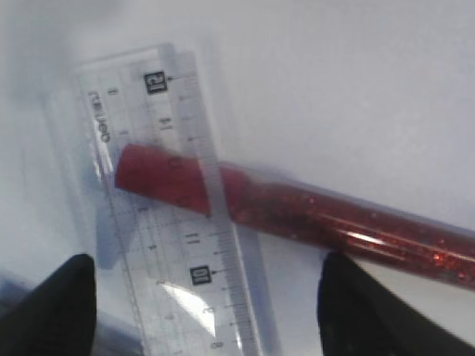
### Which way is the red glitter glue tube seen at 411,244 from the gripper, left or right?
right

